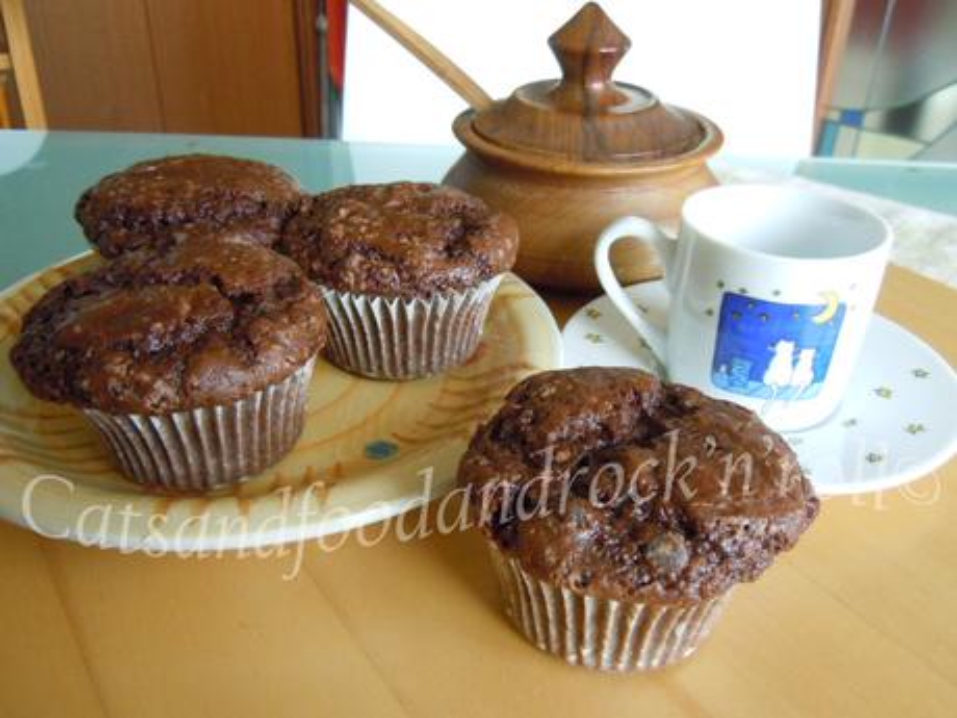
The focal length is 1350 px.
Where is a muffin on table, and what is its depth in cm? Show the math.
Pixel: (627, 510)
Endpoints: (473, 506), (814, 515)
Span in pixels = sqrt((814 - 473)^2 + (515 - 506)^2) = 341 px
Actual span ≈ 7.7 cm
Distance = focal length * actual span / span in pixels = 1350 * 7.7 / 341 = 30.5 cm
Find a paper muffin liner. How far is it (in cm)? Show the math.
Pixel: (602, 623)
Endpoints: (506, 602), (700, 644)
Span in pixels = sqrt((700 - 506)^2 + (644 - 602)^2) = 198 px
Actual span ≈ 4.5 cm
Distance = focal length * actual span / span in pixels = 1350 * 4.5 / 198 = 30.7 cm
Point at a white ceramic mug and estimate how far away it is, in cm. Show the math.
Pixel: (762, 296)
Endpoints: (596, 261), (868, 319)
Span in pixels = sqrt((868 - 596)^2 + (319 - 261)^2) = 278 px
Actual span ≈ 7.5 cm
Distance = focal length * actual span / span in pixels = 1350 * 7.5 / 278 = 36.4 cm
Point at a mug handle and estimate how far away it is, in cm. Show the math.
Pixel: (614, 284)
Endpoints: (625, 217), (662, 365)
Span in pixels = sqrt((662 - 625)^2 + (365 - 217)^2) = 153 px
Actual span ≈ 4.5 cm
Distance = focal length * actual span / span in pixels = 1350 * 4.5 / 153 = 39.7 cm
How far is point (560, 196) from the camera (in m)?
0.42
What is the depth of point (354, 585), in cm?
33.0
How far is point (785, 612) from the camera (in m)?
0.32
